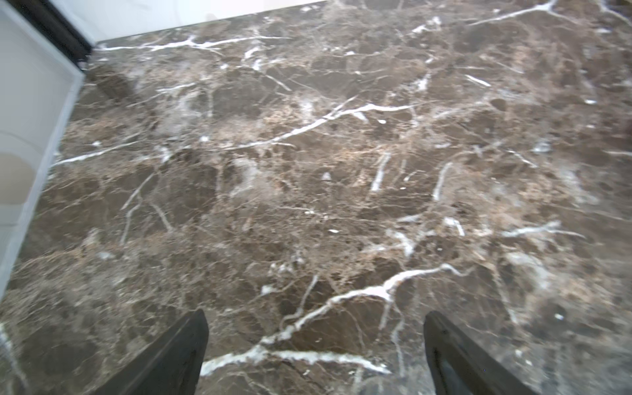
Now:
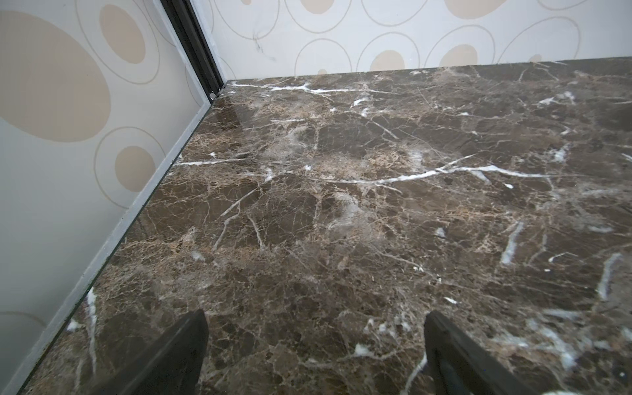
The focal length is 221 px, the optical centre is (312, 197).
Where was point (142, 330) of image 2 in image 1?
[65, 337]
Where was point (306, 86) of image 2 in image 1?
[192, 40]
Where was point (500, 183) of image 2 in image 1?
[375, 120]
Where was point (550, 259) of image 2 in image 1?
[406, 178]
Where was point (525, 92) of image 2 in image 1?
[403, 22]
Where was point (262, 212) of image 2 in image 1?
[165, 195]
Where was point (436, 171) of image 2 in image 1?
[325, 119]
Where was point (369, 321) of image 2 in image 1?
[272, 265]
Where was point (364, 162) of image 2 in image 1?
[260, 121]
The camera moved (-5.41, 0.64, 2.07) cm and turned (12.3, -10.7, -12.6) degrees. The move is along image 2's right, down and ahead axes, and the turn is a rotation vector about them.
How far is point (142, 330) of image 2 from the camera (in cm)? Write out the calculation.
Same point in image 1: (65, 337)
Lens distortion: small, but non-square pixels can throw off triangulation
Depth by eye ≈ 16.5 cm
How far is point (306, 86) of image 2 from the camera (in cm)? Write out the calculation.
Same point in image 1: (192, 40)
Lens distortion: small, but non-square pixels can throw off triangulation
Depth by eye ≈ 34.5 cm
